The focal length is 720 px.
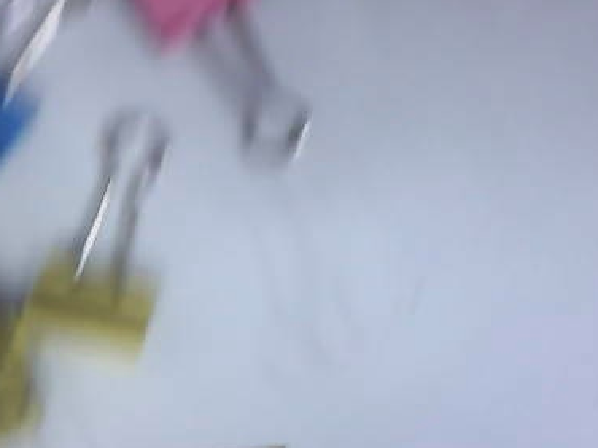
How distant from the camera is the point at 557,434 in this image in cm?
18.0

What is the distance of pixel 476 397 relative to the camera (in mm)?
176

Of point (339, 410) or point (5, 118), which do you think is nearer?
point (5, 118)

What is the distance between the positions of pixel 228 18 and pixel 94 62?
0.100 ft

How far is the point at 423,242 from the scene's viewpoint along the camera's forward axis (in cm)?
17.0

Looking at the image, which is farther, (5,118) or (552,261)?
(552,261)

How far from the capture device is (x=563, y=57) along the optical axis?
0.17 meters

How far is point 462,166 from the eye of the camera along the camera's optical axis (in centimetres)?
17.0

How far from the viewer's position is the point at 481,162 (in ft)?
0.56

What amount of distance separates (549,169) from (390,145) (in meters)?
0.04

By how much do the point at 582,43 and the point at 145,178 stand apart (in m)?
0.11

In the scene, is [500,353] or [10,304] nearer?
[10,304]

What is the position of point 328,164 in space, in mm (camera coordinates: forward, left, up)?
(165, -7, 14)

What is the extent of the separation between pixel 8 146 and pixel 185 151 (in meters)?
0.04

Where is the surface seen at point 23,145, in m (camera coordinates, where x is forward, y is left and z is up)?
(0.153, 0.059, 0.017)

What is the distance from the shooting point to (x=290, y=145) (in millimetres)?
163

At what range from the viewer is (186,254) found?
6.34 inches

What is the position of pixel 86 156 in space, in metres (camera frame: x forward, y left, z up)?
(0.156, 0.046, 0.015)

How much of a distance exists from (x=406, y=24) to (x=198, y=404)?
3.89 inches

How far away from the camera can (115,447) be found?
16.2 centimetres
